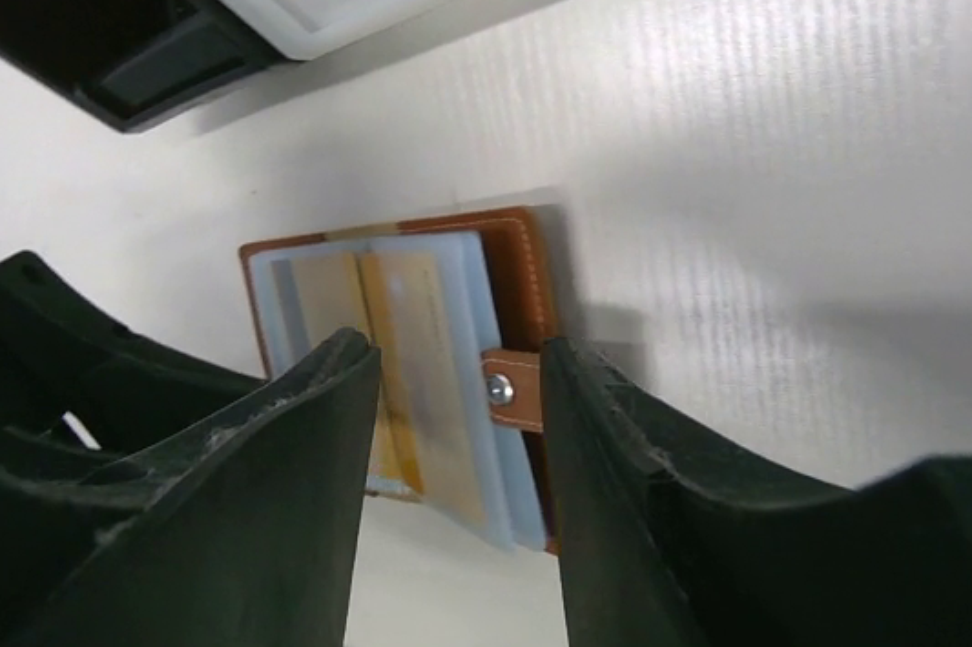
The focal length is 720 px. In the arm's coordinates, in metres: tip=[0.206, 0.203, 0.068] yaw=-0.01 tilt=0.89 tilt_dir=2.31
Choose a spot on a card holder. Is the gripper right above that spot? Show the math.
Card holder: at (513, 246)
Going straight down, the gripper lands at: (608, 281)
Error right in the picture ≈ -0.024 m
Error up in the picture ≈ 0.007 m
Picture right, in the arm's axes = (cos(yaw), sin(yaw)) = (cos(-0.01), sin(-0.01)) = (1.000, -0.010)
Picture up, in the arm's axes = (-sin(yaw), cos(yaw)) = (0.010, 1.000)
Move = error right * picture right + error up * picture up = -0.024 * (1.000, -0.010) + 0.007 * (0.010, 1.000) = (-0.024, 0.007) m
New position = tip + move = (0.206, 0.203) + (-0.024, 0.007) = (0.182, 0.210) m
Distance to move = sqrt((-0.024)^2 + 0.007^2) = 0.025 m
Lined up (within 0.02 m)? 0.025 >= 0.02, so no
